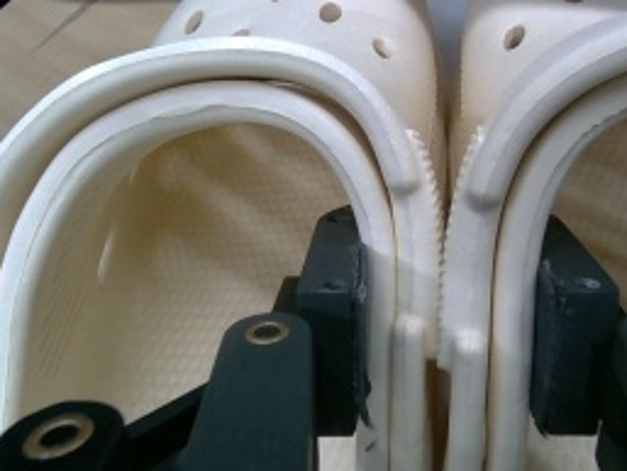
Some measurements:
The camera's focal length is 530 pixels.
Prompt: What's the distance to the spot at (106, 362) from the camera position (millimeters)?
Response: 162 mm

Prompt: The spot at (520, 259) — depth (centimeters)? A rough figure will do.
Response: 8 cm

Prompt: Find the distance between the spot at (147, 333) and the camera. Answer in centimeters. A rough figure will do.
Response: 18 cm

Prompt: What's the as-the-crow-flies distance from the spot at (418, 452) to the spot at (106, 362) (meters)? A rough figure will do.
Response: 0.11 m

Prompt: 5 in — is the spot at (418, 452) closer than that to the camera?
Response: yep

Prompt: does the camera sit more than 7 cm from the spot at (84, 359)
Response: yep

